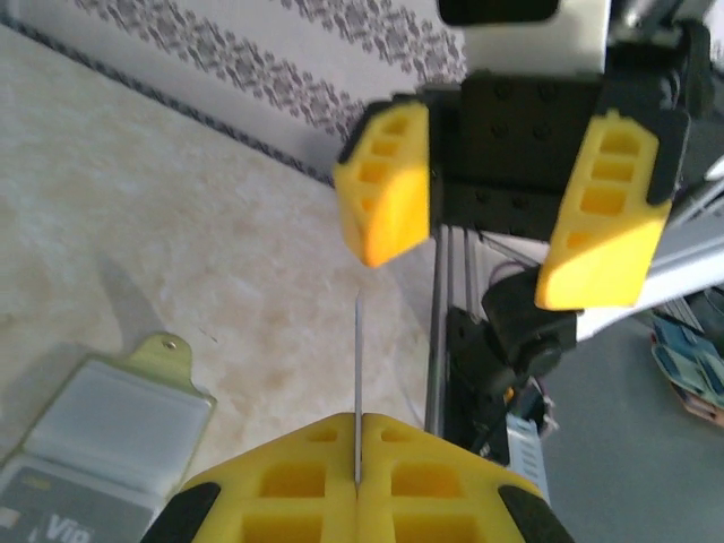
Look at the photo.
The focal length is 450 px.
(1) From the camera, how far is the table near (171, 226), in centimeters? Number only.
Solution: 47.1
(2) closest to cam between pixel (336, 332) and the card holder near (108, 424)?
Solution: card holder near (108, 424)
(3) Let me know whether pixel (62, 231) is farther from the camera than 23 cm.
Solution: Yes.
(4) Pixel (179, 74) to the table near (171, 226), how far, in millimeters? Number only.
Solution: 325
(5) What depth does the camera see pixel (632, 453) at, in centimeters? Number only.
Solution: 53.3
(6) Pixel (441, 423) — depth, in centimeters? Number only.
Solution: 43.9
